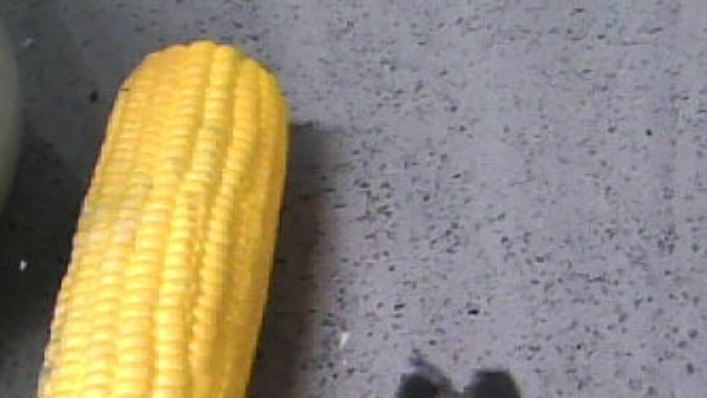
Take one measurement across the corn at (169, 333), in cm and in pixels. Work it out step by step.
Physical span ≈ 4.6 cm
Edges: (55, 308), (253, 352)
Span in the image = √((253 - 55)² + (352 - 308)²) = 203 px
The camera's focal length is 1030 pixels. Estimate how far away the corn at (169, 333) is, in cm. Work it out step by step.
Distance = focal length · physical span / span in the image = 1030 · 4.6 / 203 = 23.3 cm
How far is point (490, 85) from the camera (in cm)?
34.9
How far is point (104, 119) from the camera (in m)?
0.358
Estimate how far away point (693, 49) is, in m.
0.351
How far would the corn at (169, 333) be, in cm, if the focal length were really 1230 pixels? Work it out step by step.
Distance = focal length · physical span / span in the image = 1230 · 4.6 / 203 = 27.9 cm
